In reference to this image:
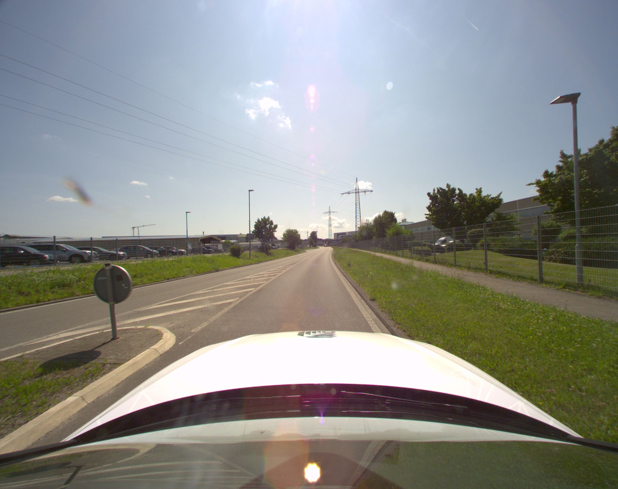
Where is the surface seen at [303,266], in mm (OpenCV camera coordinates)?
(-775, 1749, 17801)

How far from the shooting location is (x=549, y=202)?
19.4 metres

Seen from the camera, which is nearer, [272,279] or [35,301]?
[35,301]

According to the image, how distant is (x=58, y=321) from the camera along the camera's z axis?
201 inches

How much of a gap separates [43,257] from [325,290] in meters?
20.8

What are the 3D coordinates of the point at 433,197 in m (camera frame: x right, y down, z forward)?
(15.09, -5.60, 29.07)

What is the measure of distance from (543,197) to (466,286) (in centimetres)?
1793

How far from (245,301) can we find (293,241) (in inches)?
2382

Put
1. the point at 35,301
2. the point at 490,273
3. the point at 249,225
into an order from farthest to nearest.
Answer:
the point at 249,225 > the point at 490,273 > the point at 35,301

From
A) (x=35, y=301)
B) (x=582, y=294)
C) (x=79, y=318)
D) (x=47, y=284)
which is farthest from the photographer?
(x=47, y=284)

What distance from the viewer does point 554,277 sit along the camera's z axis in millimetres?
7240

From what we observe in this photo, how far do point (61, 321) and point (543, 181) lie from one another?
2687 centimetres

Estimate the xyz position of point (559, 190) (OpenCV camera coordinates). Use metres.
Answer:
(17.12, -3.63, 16.08)

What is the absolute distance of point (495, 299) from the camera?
15.8 ft

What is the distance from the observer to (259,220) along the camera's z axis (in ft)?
138

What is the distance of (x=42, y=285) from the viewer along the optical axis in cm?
722

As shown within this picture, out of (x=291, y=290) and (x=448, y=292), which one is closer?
(x=448, y=292)

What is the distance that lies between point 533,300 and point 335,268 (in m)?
10.9

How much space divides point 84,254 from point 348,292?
2261 cm

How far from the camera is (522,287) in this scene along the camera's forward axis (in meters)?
6.82

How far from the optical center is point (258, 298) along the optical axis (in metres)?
6.83

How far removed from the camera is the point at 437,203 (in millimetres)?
28780

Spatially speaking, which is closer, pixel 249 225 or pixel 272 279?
pixel 272 279
